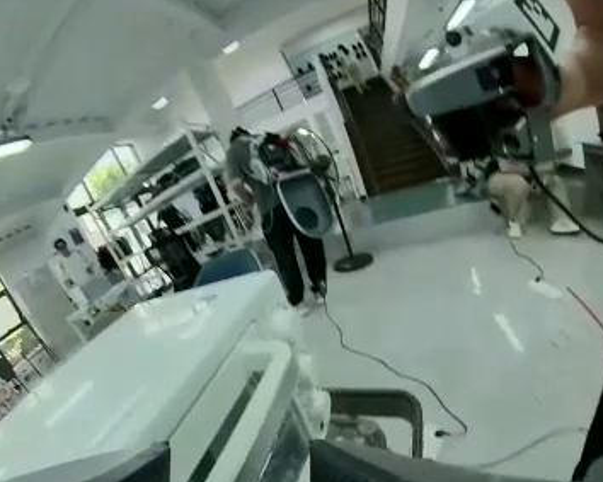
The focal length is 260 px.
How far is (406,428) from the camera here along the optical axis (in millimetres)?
839

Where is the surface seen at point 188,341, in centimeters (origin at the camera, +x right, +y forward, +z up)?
(-9.4, 18.7, -8.2)

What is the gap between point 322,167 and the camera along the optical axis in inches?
103.81

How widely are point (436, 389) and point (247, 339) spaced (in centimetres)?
116.7

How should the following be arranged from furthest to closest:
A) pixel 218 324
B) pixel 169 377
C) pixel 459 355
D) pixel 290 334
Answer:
pixel 459 355 > pixel 290 334 > pixel 218 324 > pixel 169 377

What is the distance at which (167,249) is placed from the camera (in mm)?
2612

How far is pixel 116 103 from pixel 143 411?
4.19 metres

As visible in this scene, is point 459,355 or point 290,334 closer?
point 290,334

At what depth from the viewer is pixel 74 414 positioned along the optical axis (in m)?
0.12

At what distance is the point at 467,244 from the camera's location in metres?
2.40

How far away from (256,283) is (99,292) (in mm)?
3666

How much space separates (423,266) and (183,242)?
251.7 centimetres

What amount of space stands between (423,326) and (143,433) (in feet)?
5.39

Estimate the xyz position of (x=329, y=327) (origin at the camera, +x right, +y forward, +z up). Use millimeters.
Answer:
(216, 1780, -610)

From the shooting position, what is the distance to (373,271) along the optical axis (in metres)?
2.50

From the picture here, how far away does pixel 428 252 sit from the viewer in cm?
251.0

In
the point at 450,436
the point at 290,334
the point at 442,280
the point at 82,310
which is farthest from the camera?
the point at 82,310

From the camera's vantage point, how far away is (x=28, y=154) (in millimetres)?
2245

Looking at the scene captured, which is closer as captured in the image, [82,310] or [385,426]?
[385,426]

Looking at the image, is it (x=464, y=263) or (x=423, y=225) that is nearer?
(x=464, y=263)

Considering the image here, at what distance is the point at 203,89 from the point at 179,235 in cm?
174.2

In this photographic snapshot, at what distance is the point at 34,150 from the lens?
230.5cm

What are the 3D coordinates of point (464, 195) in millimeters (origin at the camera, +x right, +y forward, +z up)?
(1949, 3049, 622)
